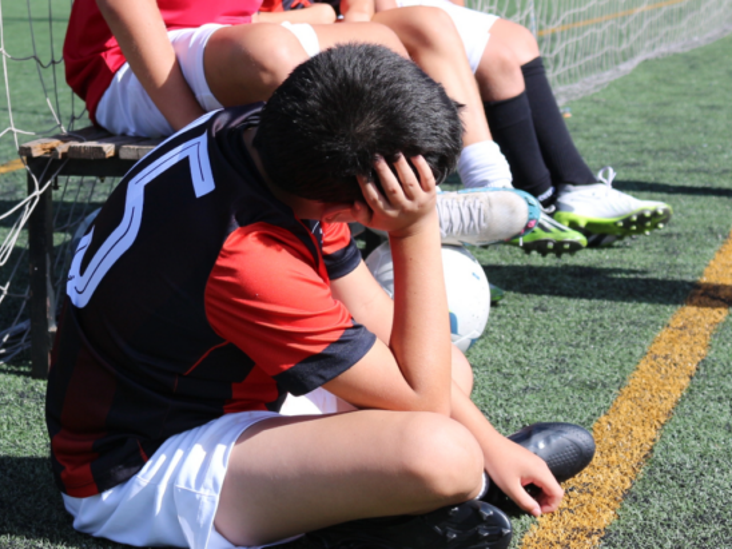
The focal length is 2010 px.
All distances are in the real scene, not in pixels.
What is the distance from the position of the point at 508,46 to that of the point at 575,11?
12.1 meters

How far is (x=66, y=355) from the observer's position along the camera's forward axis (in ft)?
11.5

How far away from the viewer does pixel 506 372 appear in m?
5.32

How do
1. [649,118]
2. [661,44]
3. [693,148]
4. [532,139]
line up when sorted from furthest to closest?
[661,44] → [649,118] → [693,148] → [532,139]

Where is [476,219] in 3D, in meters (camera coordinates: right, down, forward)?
(0.28, -0.14, 5.18)

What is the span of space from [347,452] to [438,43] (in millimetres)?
2590

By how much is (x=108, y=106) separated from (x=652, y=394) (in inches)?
65.0

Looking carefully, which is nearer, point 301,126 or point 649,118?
point 301,126

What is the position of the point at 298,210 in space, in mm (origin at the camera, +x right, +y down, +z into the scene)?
(-106, -101, 3154)

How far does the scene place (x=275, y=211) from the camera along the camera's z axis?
10.1 feet

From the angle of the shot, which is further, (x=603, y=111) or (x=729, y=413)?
(x=603, y=111)

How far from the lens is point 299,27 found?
509cm

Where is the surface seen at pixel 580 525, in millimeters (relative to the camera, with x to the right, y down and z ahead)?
(405, 475, 3818)

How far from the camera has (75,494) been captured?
355 cm

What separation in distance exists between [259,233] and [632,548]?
1.03m

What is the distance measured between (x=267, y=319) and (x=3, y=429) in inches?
71.6

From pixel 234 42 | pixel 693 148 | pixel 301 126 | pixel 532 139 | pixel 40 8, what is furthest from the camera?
pixel 40 8

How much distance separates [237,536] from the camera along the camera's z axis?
343 cm

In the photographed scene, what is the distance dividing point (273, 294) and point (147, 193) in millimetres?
368

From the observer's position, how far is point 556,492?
3.69m

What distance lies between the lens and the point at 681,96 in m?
15.2

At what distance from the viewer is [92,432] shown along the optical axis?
3510mm
